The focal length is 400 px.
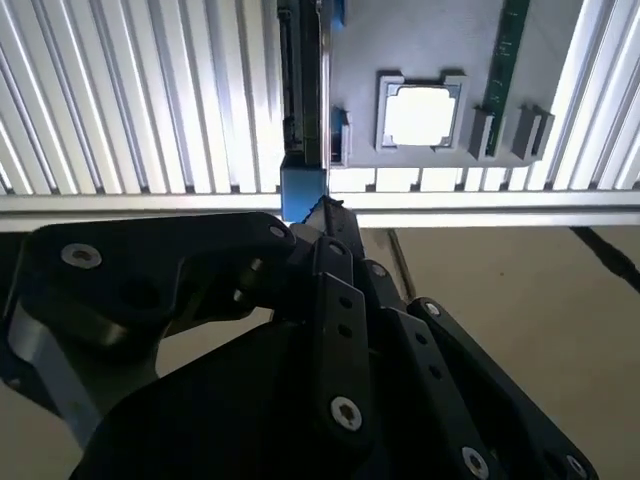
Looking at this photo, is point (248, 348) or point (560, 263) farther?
point (560, 263)

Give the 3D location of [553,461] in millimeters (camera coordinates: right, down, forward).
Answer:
(48, 46, 80)

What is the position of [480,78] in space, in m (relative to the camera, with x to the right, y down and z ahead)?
(0.120, -0.118, 0.291)

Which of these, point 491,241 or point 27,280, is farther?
point 491,241

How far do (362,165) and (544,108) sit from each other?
0.15 m

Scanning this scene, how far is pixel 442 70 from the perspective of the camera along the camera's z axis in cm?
28.7

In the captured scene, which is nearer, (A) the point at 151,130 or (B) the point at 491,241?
(A) the point at 151,130

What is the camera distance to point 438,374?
0.280 ft

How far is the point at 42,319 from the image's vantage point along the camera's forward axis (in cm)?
6.3

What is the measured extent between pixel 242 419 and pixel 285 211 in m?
0.12

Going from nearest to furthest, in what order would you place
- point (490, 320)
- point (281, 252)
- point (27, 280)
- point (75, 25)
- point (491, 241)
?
point (27, 280) → point (281, 252) → point (75, 25) → point (491, 241) → point (490, 320)

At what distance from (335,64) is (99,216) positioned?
10.16 inches

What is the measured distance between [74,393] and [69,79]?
31.8 centimetres

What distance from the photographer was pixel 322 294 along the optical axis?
94 millimetres

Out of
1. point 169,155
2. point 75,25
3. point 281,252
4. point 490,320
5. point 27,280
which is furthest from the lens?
point 490,320

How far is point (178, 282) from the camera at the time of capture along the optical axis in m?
0.09

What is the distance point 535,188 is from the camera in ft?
1.14

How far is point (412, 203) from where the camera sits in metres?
0.36

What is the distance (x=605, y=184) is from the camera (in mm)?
344

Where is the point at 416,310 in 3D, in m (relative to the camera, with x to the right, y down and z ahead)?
(0.029, 0.021, 0.117)

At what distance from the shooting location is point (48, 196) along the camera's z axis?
1.170 feet

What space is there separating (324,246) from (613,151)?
1.084 ft

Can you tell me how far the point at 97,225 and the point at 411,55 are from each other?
0.26 m
